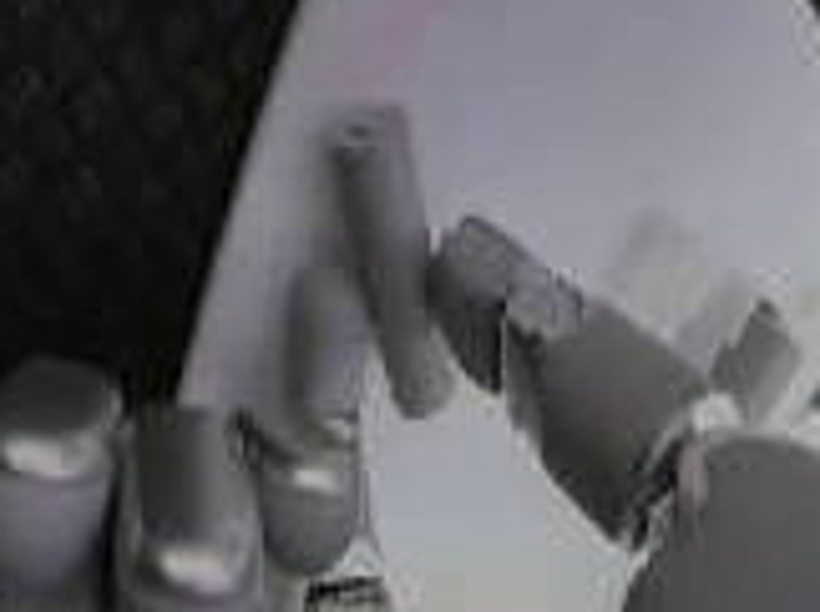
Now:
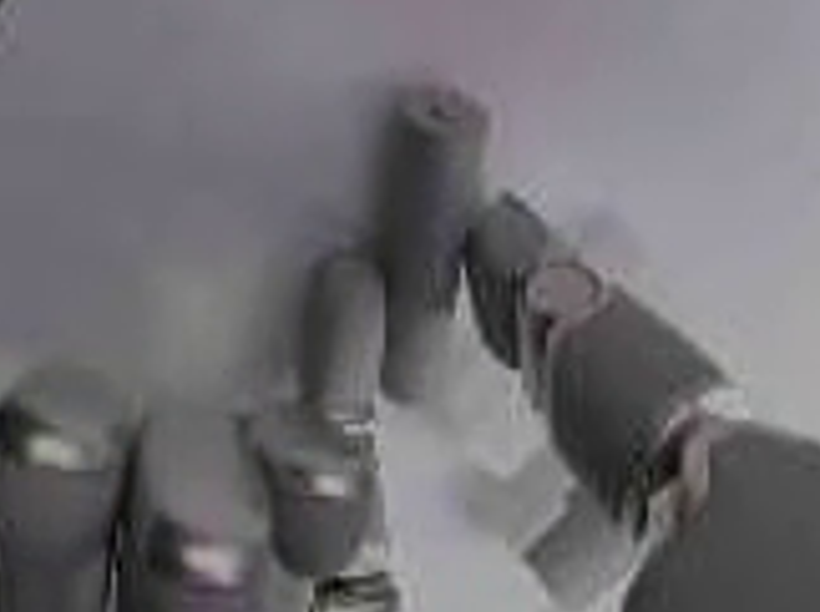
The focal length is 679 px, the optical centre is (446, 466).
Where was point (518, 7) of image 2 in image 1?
[560, 108]
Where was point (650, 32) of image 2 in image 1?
[655, 70]
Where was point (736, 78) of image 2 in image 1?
[725, 62]
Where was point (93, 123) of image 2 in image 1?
[286, 335]
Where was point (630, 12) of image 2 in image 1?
[638, 65]
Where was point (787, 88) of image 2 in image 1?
[765, 44]
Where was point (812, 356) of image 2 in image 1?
out of view
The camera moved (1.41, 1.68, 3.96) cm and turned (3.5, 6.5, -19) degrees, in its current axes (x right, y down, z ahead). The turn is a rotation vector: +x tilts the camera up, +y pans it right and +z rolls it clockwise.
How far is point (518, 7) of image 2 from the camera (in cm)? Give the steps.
Same point in image 1: (560, 108)
Lens distortion: too large to triangulate
Estimated depth ≈ 10.3 cm
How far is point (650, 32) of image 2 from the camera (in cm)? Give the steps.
Same point in image 1: (655, 70)
Lens distortion: too large to triangulate
Estimated depth ≈ 11.3 cm
